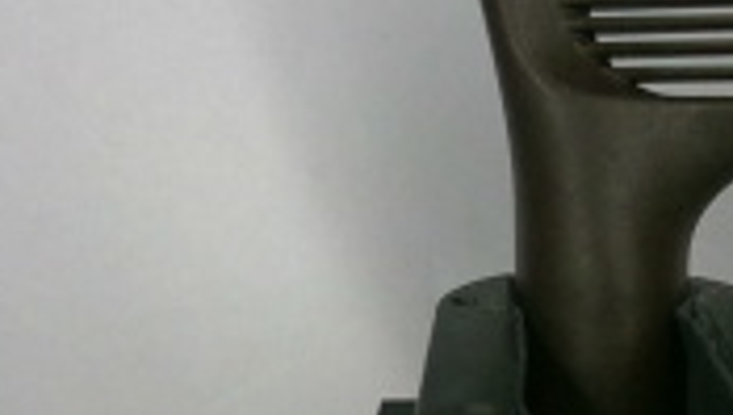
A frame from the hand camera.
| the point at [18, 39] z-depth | 19.8 cm |
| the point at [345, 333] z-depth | 16.6 cm |
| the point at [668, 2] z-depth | 8.4 cm |
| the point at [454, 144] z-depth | 17.2 cm |
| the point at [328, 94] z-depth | 18.0 cm |
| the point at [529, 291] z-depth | 8.8 cm |
